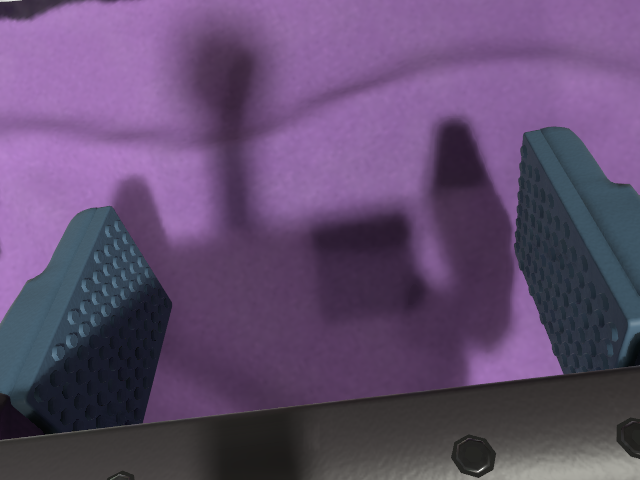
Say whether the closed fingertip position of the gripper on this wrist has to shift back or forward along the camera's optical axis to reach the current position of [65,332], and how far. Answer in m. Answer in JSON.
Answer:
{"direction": "back", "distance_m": 0.031}

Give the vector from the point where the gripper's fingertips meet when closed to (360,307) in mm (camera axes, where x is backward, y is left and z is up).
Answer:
(-34, -12, -24)

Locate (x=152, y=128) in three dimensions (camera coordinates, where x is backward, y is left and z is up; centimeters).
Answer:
(-17.9, 5.7, 3.8)

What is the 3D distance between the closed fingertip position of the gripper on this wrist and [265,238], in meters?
0.044

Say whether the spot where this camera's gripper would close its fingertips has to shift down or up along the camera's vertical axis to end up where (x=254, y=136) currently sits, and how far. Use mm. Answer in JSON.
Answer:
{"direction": "up", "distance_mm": 31}

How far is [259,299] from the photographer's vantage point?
17.0 cm

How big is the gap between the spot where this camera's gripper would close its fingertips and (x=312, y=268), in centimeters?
3.9

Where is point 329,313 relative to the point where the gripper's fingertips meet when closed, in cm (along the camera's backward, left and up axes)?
(-3.5, -0.2, -2.6)

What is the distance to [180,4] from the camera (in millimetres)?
182

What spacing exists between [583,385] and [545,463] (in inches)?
0.44

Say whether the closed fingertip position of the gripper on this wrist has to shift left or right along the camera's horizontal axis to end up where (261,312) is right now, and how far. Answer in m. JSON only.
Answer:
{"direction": "left", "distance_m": 0.020}

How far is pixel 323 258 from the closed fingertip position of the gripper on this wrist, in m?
0.038

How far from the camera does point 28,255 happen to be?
183 mm

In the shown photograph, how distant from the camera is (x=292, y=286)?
0.169 metres

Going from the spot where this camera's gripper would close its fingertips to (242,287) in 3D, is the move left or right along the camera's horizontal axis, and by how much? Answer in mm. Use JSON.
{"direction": "left", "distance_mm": 26}

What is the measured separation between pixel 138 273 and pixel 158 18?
0.100m

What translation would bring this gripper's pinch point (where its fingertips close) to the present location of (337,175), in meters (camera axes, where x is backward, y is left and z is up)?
(-0.038, -0.005, 0.018)

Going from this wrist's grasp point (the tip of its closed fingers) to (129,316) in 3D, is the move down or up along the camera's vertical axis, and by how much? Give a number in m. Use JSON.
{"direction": "down", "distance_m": 0.021}

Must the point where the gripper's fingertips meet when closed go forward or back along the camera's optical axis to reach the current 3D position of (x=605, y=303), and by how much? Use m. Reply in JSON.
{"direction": "back", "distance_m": 0.050}
